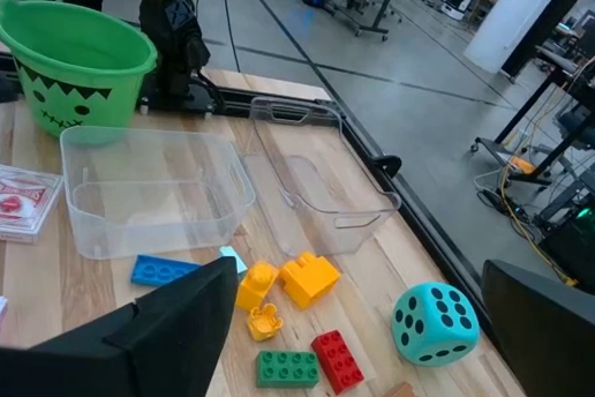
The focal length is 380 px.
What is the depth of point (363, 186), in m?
0.75
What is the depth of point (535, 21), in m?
5.46
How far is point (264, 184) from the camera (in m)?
0.63
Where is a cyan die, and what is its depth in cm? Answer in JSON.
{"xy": [435, 327], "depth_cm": 44.7}
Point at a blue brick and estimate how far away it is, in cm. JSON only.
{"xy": [156, 270], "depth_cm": 41.8}
